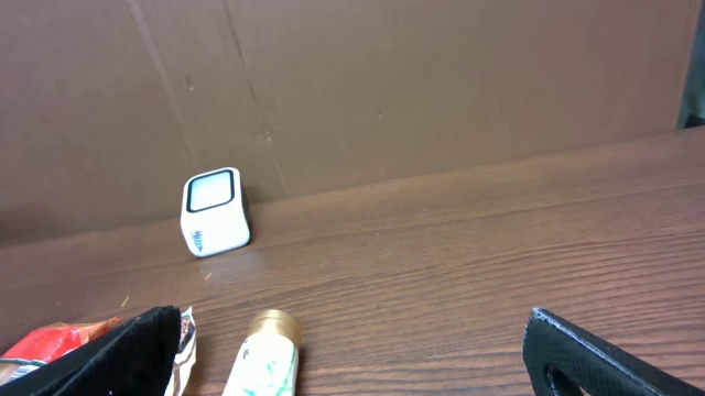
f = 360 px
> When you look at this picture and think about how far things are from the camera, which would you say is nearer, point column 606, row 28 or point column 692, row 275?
Point column 692, row 275.
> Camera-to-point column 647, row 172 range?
Roughly 494 mm.
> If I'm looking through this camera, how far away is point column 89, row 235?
Roughly 696 mm.
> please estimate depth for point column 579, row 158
Roughly 569 mm.
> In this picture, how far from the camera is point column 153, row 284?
Roughly 489 mm.
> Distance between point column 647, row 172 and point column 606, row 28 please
Roughly 225 mm.
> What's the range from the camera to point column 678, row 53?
Roughly 544 mm.
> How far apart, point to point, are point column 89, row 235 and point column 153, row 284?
Roughly 321 mm.
